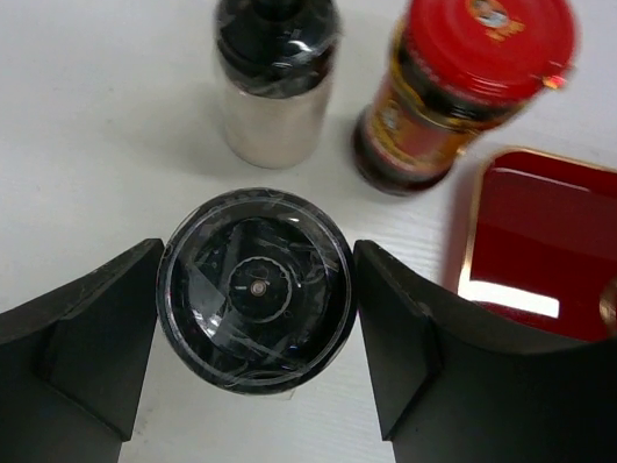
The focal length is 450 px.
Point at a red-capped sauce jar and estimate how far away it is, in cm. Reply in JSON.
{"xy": [467, 66], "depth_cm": 16.6}
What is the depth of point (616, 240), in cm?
28.5
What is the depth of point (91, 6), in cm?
33.1
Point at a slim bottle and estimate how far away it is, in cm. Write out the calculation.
Location: (275, 66)
Opposite edges: (216, 54), (337, 47)
Apparent size = √((337 - 216)² + (54 - 47)²) = 121 px
True size ≈ 5.4 cm
Distance from the camera = focal length · true size / apparent size = 450 · 5.4 / 121 = 20.1 cm
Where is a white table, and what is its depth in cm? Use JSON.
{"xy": [37, 90], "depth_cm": 31.0}
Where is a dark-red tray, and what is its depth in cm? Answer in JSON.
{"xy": [560, 229], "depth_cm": 28.6}
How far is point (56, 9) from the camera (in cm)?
33.0
